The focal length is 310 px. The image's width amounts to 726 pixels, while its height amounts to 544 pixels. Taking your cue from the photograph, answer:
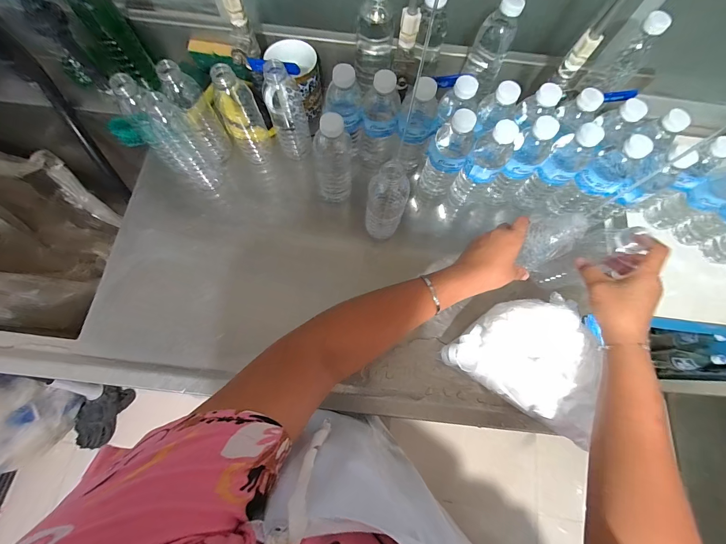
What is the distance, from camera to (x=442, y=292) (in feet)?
1.22

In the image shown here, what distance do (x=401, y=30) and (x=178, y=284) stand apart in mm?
537

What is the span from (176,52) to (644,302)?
0.90 meters

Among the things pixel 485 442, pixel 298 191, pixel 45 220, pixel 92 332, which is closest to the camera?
pixel 92 332

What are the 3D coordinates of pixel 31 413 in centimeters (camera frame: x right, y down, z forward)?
(-109.4, 46.8, 101.8)

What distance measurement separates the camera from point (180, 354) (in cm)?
47.7

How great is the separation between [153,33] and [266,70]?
0.35 meters

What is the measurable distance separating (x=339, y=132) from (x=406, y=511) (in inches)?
16.77

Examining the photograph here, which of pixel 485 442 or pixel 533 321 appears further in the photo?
pixel 485 442

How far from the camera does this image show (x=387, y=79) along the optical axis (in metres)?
0.43

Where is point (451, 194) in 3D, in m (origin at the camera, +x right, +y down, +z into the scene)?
(0.164, -0.144, 0.570)

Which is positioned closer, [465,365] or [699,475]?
[465,365]

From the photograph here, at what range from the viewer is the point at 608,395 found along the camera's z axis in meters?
0.34

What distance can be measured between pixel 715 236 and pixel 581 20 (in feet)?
1.53

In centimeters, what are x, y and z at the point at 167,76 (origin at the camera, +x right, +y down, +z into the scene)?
(-27.4, -27.5, 43.2)

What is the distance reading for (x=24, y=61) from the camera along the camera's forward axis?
602 millimetres

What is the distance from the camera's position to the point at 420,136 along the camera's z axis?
1.580 feet

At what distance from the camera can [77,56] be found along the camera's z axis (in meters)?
0.56

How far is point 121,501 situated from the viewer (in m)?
0.15

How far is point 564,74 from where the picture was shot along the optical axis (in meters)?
0.47

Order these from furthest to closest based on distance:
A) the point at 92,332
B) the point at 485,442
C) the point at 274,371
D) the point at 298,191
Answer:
the point at 485,442
the point at 298,191
the point at 92,332
the point at 274,371

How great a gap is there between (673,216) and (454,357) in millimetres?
531
